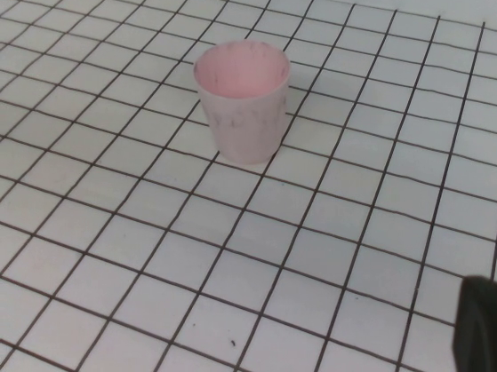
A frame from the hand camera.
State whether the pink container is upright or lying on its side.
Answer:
upright
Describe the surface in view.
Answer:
It is a white surface with a grid of dark lines, like small tiles.
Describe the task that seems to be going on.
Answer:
The gripper may be approaching a pink cup, though the exact task isn't clear.
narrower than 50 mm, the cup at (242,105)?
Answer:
nope
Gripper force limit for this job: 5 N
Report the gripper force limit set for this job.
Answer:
5 N
